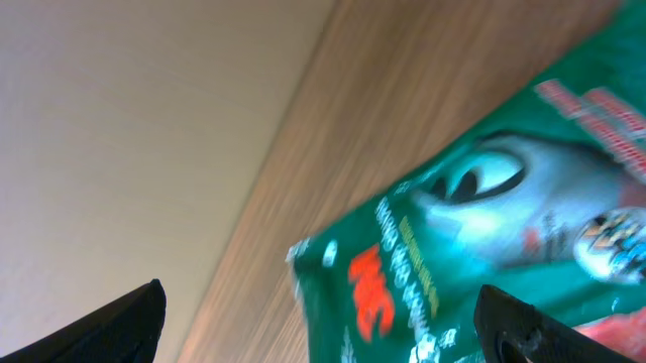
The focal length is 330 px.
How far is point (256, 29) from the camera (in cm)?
32.4
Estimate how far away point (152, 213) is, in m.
0.313
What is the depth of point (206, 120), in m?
0.319
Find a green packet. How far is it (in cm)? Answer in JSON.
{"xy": [515, 216], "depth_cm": 17.9}
